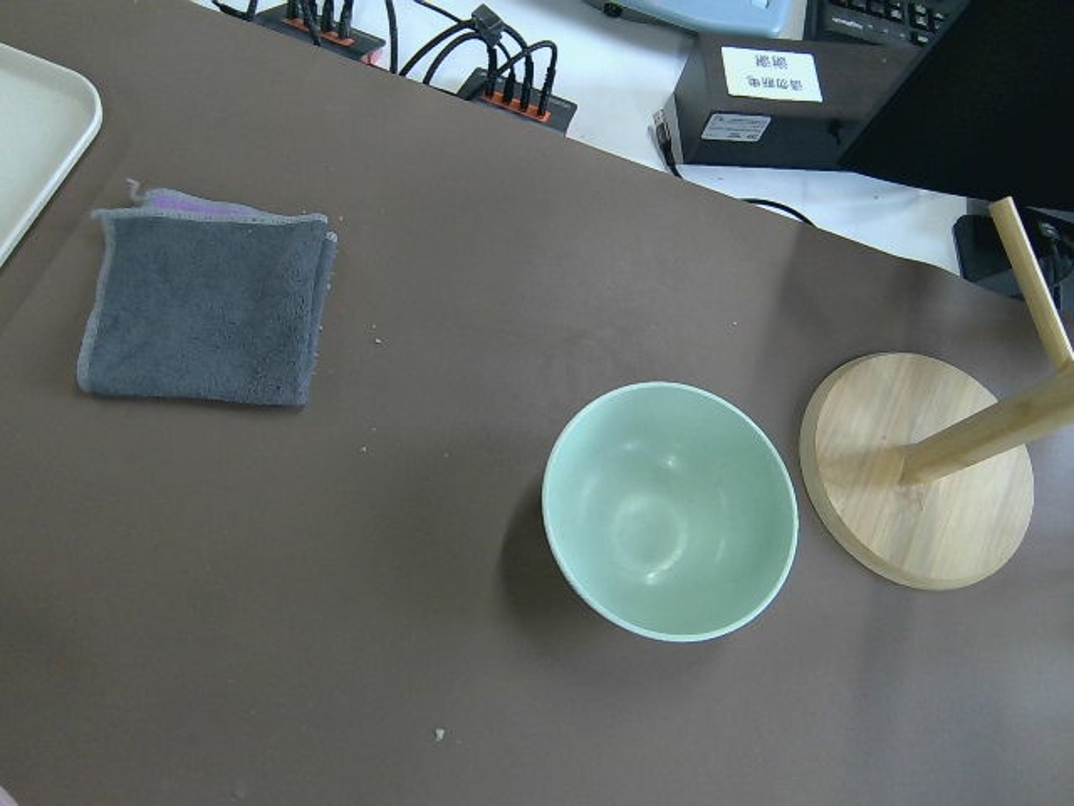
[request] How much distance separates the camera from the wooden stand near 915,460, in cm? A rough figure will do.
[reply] It's about 46 cm away.
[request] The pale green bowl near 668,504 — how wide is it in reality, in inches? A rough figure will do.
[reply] Around 5 in, I'd say.
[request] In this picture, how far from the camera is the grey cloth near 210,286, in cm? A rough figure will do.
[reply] The grey cloth near 210,286 sits about 46 cm away.
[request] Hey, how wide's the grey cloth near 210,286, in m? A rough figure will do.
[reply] About 0.13 m, judging by the image.
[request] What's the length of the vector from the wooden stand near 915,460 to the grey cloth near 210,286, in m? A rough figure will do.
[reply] Around 0.43 m, point to point.
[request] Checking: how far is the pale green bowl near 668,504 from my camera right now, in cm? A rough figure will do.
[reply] Looks like 44 cm.
